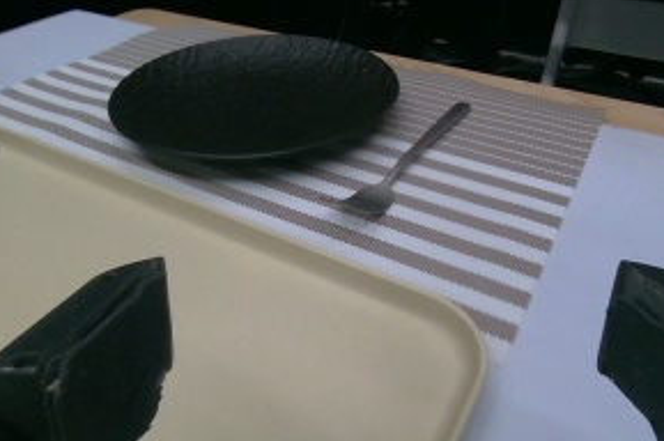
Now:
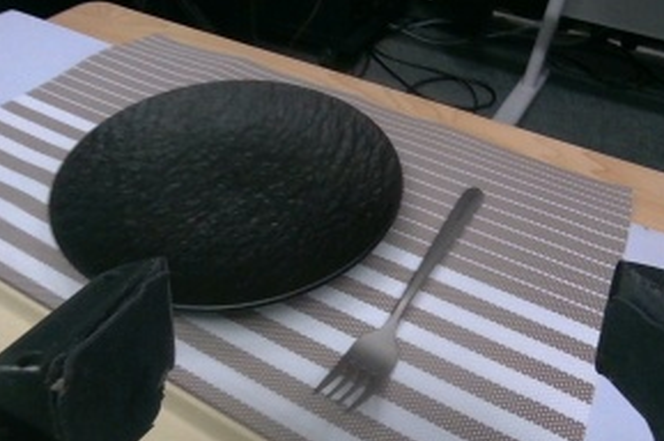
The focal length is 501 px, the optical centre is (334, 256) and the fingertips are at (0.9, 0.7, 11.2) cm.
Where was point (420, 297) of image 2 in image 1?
[412, 167]
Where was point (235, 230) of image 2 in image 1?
[258, 126]
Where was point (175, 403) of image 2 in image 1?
[209, 220]
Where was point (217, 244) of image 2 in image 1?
[242, 134]
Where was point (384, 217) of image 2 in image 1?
[380, 110]
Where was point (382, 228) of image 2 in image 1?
[378, 116]
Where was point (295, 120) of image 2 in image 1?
[310, 60]
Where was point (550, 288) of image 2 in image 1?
[527, 162]
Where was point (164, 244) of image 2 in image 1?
[200, 135]
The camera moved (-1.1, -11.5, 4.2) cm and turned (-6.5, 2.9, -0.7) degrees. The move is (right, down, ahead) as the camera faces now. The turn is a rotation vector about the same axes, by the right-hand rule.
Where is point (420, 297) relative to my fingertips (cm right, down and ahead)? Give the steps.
Same point in image 1: (412, 167)
Lens distortion: small
Without the rotation = (412, 167) rotated by (6.5, -2.9, 0.7) degrees = (389, 109)
Parallax in y = 109 - 297 = -188 px
Pixels from centre = 109 - 256 = -147 px
Depth = (focal length * move down - pixels from centre * move ahead) / parallax = (501 * (-11.5) - (-147) * 4.2) / (-188) = (-5761.5 - (-617.4)) / (-188) = -5144.1 / (-188) = 27.4 cm
Right of the camera = (x - centre x) * depth / focal length = (420 - 334) * 27.4 / 501 = 4.7 cm
Down from the camera = (y - centre y) * depth / focal length = (297 - 256) * 27.4 / 501 = 2.2 cm
From the fingertips = (right, down, depth) - fingertips = (4.7, 2.2, 27.4) - (0.9, 0.7, 11.2) = (3.8, 1.5, 16.2) cm
Would the fingertips close on that exact spot? no
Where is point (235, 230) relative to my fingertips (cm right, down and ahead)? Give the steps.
Same point in image 1: (258, 126)
Lens distortion: small
Without the rotation = (258, 126) rotated by (6.5, -2.9, 0.7) degrees = (230, 61)
Parallax in y = 61 - 230 = -169 px
Pixels from centre = 61 - 256 = -195 px
Depth = (focal length * move down - pixels from centre * move ahead) / parallax = (501 * (-11.5) - (-195) * 4.2) / (-169) = (-5761.5 - (-819)) / (-169) = -4942.5 / (-169) = 29.2 cm
Right of the camera = (x - centre x) * depth / focal length = (235 - 334) * 29.2 / 501 = -5.8 cm
Down from the camera = (y - centre y) * depth / focal length = (230 - 256) * 29.2 / 501 = -1.5 cm
From the fingertips = (right, down, depth) - fingertips = (-5.8, -1.5, 29.2) - (0.9, 0.7, 11.2) = (-6.7, -2.2, 18.0) cm
Would the fingertips close on that exact spot? no
